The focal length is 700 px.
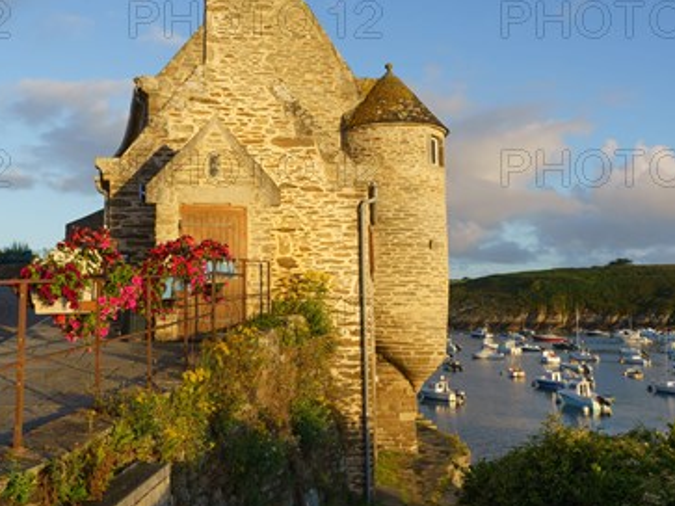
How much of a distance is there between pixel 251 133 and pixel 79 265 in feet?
26.7

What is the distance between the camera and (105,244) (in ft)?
25.7

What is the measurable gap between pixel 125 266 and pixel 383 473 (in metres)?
11.3

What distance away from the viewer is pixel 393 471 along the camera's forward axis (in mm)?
17580

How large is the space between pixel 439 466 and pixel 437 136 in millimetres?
8468

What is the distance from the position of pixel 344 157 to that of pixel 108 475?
1096 centimetres

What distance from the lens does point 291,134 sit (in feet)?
49.3

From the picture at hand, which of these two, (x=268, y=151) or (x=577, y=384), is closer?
(x=268, y=151)

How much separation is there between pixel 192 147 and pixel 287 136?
2.58 meters

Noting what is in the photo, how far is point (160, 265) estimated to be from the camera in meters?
9.71

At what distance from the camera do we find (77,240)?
793 centimetres

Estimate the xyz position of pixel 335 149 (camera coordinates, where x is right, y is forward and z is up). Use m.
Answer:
(-0.05, 15.39, 2.29)

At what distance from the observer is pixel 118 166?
14.3 m

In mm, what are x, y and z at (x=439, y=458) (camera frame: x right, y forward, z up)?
(2717, 19142, -5473)

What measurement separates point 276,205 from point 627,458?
306 inches

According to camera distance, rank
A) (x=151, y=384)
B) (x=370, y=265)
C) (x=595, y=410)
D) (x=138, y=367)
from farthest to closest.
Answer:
(x=595, y=410), (x=370, y=265), (x=138, y=367), (x=151, y=384)

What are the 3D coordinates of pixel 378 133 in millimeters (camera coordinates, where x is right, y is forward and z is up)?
(1015, 17443, 3008)

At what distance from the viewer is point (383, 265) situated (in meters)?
17.6

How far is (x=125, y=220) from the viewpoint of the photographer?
1438 cm

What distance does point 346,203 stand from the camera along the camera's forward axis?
1495cm

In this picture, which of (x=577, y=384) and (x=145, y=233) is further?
(x=577, y=384)

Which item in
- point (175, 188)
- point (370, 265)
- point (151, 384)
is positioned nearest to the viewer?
point (151, 384)

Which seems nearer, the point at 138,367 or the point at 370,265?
the point at 138,367
